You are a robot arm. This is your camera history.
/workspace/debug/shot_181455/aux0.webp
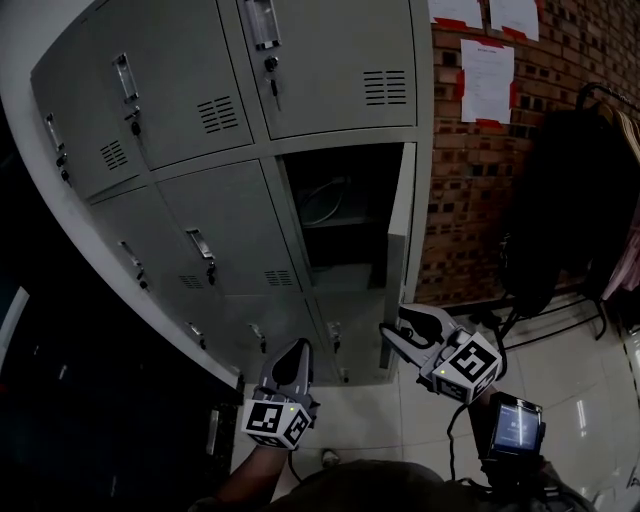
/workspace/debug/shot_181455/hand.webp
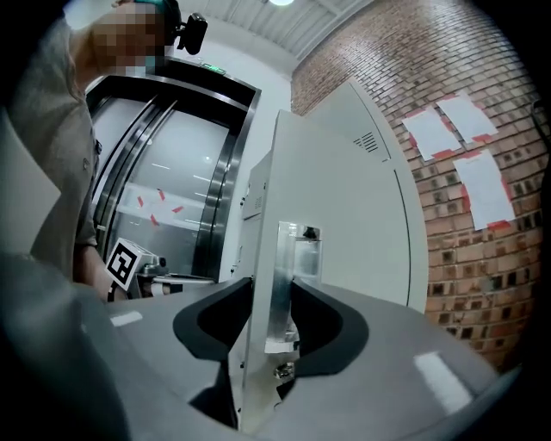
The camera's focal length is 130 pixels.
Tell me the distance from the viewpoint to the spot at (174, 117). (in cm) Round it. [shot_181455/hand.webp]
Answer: 96 centimeters
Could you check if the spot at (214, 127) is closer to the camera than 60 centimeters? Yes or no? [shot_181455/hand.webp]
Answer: no
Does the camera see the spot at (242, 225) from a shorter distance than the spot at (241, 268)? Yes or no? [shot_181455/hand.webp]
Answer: no
